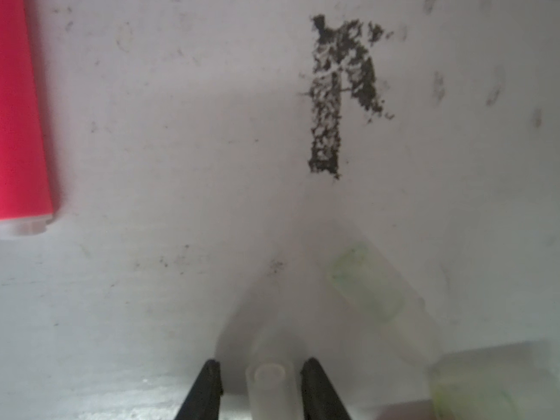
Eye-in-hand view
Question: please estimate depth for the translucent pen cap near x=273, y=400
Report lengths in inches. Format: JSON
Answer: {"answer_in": 3.9}

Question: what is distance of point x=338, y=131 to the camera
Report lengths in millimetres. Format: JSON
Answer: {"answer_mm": 94}

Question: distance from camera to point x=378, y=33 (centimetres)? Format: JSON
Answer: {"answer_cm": 9.3}

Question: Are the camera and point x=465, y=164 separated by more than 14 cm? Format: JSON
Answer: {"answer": false}

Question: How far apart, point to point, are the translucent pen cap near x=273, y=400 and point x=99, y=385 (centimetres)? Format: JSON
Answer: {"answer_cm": 5.8}

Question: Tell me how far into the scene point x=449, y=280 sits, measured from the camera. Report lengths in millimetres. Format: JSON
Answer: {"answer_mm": 99}

